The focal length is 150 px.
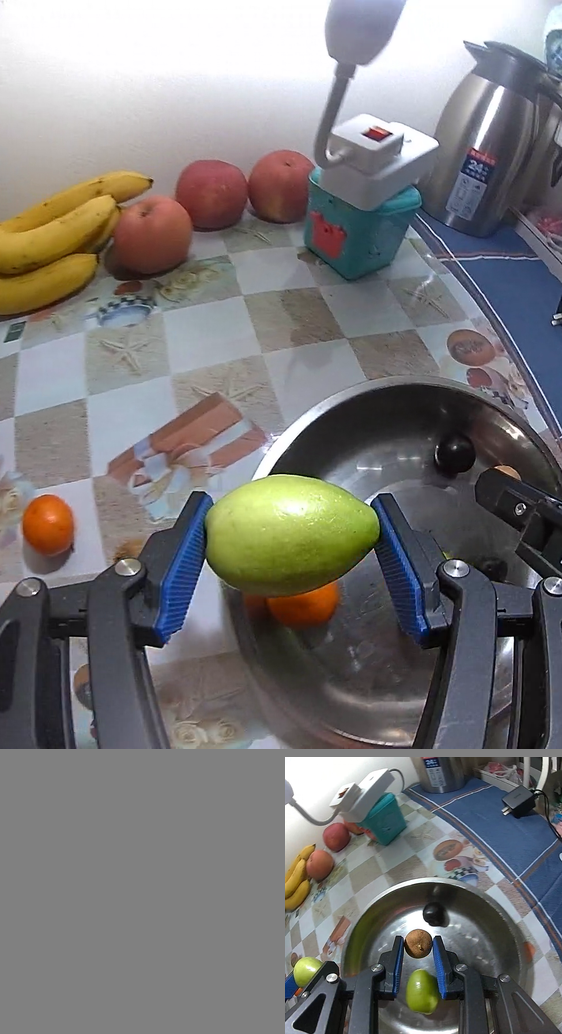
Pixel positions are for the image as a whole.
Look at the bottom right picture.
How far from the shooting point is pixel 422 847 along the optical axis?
0.250 meters

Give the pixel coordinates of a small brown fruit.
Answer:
[418, 946]

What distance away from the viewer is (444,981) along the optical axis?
0.226 ft

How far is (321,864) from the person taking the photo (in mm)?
270

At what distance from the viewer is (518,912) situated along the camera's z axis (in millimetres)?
166

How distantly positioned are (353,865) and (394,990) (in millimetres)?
279

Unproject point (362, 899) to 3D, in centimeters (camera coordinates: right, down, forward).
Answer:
(-10.6, 0.7, 23.9)

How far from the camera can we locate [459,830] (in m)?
0.243

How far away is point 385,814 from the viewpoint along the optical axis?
22.6 cm

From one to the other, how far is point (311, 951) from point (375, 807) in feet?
1.028

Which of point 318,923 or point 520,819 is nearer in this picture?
point 520,819

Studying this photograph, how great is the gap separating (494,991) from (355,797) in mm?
270

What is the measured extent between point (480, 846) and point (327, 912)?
12.38 inches

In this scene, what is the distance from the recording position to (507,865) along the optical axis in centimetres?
19.5

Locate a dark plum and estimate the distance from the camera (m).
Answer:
(433, 914), 0.176 m

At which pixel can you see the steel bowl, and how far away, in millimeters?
[481,925], 170 millimeters

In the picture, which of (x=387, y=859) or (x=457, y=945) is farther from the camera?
(x=387, y=859)

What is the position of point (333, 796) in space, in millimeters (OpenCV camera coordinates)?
(-241, -277, 277)

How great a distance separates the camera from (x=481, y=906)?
0.161m

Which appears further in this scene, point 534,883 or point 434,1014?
point 534,883
